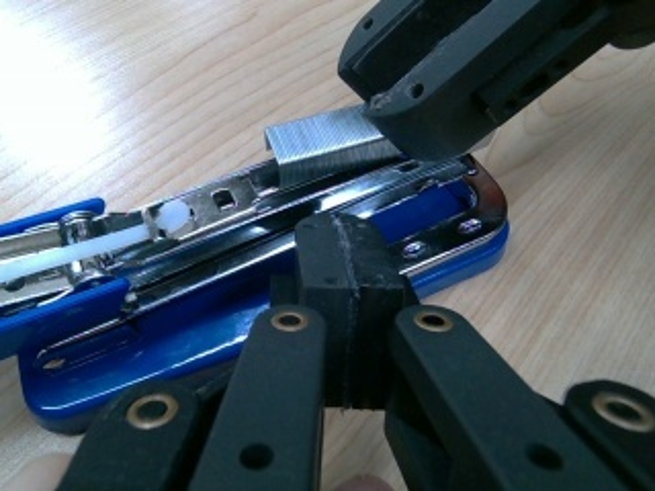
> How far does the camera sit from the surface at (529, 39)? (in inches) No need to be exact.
3
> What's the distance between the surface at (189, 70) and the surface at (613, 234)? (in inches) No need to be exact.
6
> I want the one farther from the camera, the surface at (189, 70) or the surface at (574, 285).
surface at (189, 70)
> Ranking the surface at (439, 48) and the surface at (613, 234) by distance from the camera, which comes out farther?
surface at (613, 234)
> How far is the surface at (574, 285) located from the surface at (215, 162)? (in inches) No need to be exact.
5
